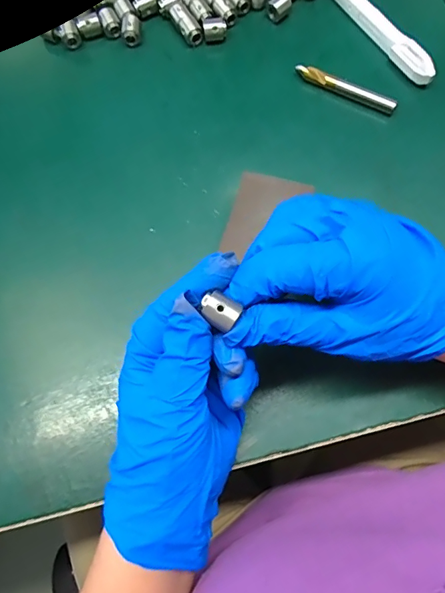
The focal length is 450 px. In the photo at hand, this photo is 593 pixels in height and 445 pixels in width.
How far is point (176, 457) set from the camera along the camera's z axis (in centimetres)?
20.7

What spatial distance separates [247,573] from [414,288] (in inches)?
6.12

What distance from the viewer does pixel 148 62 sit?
0.365 metres

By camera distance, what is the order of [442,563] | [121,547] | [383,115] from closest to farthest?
[442,563], [121,547], [383,115]

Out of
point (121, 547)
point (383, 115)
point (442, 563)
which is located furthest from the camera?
point (383, 115)

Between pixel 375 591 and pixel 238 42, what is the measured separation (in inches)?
15.02

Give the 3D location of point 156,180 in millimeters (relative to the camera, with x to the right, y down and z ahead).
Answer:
(-49, -86, 334)

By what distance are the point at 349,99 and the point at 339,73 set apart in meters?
0.030

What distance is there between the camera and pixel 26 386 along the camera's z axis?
0.287 meters

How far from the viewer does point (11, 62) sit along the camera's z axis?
0.368 m

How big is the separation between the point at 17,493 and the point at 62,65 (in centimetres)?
32.1

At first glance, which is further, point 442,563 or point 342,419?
point 342,419

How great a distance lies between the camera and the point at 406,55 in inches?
13.36

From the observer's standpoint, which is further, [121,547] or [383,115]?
[383,115]

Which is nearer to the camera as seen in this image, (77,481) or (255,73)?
(77,481)

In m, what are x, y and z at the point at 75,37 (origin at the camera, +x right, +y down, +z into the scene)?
(-0.118, -0.210, 0.363)

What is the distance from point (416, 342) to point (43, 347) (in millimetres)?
227

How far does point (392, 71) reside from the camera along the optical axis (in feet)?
1.165

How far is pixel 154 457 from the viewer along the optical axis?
21.0cm

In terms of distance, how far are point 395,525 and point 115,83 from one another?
35.7cm

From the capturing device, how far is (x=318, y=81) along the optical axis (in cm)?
34.6

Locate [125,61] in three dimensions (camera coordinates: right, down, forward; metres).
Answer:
(-0.079, -0.192, 0.366)

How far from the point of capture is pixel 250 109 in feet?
1.148
